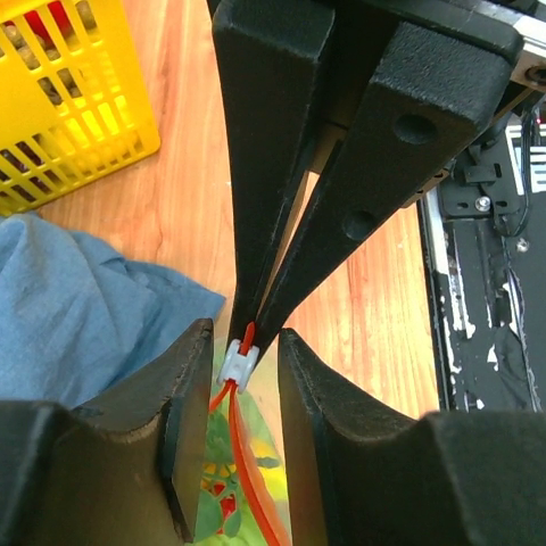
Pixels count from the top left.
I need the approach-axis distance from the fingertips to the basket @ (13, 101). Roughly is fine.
Around 21 centimeters forward.

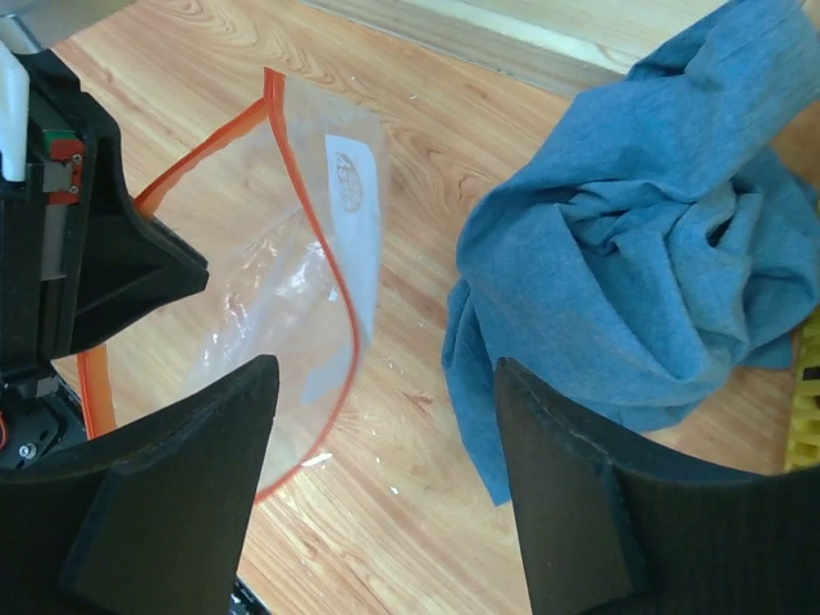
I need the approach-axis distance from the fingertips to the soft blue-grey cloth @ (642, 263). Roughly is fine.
Around 10 centimeters forward.

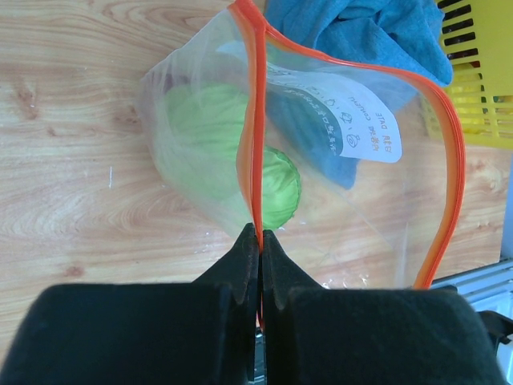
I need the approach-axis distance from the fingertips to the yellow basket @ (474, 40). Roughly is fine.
Around 29 centimeters forward.

